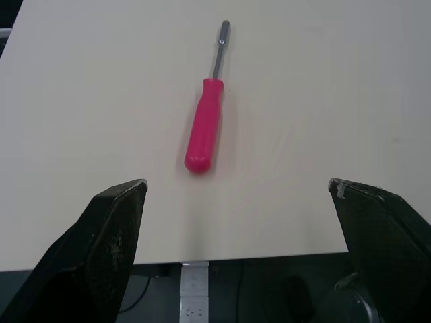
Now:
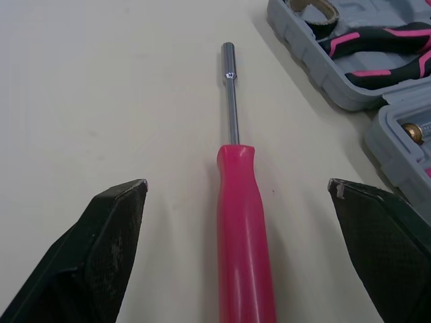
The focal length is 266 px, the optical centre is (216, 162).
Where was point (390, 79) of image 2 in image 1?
out of view
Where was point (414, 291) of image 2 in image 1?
on the gripper
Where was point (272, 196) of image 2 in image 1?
out of view
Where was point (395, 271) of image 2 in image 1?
on the gripper
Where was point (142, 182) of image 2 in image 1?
on the gripper
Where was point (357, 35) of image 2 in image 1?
out of view
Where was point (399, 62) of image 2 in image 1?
out of view
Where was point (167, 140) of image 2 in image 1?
[421, 45]
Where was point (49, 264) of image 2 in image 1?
on the gripper
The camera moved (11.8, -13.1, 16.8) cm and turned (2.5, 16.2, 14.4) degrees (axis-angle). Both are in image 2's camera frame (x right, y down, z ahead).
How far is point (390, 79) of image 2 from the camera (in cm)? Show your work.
Same point in image 1: out of view, so can't triangulate
Depth ≈ 16.3 cm
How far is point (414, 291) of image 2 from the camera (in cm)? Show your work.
Same point in image 1: it moves with the camera, so can't triangulate
Depth ≈ 6.0 cm
